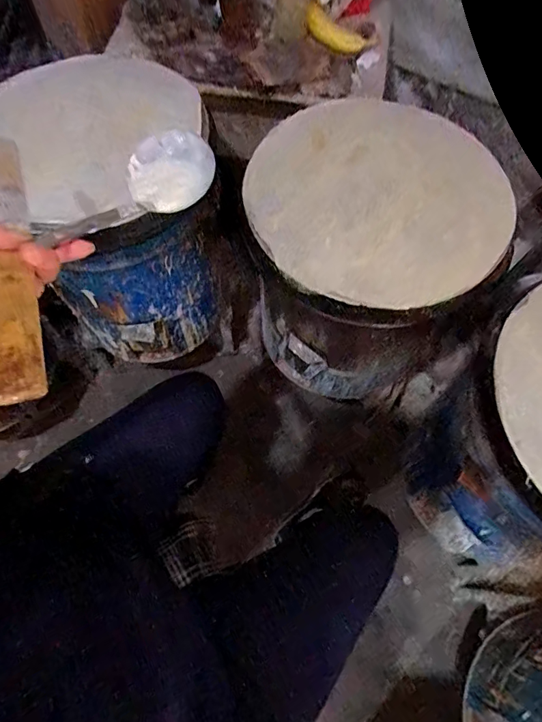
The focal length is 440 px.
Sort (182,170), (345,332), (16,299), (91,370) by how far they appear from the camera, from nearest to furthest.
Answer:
(16,299) < (182,170) < (345,332) < (91,370)

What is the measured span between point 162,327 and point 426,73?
101.6 centimetres

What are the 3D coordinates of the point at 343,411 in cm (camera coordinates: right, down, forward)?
(19.7, 13.7, 120.5)

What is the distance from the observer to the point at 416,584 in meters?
1.059

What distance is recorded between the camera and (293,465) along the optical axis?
118.2 cm

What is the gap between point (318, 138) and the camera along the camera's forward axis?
73.2 centimetres

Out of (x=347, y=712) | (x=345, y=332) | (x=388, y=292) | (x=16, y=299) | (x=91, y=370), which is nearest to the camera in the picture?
(x=16, y=299)

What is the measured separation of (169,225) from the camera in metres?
0.721

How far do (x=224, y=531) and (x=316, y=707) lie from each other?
59.5 centimetres

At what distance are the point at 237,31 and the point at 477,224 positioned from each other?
816 millimetres

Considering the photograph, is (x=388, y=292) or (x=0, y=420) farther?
(x=0, y=420)

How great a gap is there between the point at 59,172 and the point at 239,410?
76.0 centimetres

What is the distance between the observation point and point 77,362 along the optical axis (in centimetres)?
121.8

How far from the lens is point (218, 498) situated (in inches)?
42.76

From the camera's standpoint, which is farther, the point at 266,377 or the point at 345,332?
the point at 266,377

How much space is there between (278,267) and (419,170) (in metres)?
0.266

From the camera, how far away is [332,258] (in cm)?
61.7

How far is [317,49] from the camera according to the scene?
3.183 ft

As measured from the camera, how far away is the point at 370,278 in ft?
1.976

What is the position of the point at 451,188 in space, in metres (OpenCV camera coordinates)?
(0.263, -0.251, 0.643)

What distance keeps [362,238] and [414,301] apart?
0.118 meters

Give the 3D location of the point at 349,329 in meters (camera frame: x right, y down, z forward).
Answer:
(0.121, -0.049, 0.680)

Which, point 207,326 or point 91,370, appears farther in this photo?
point 91,370
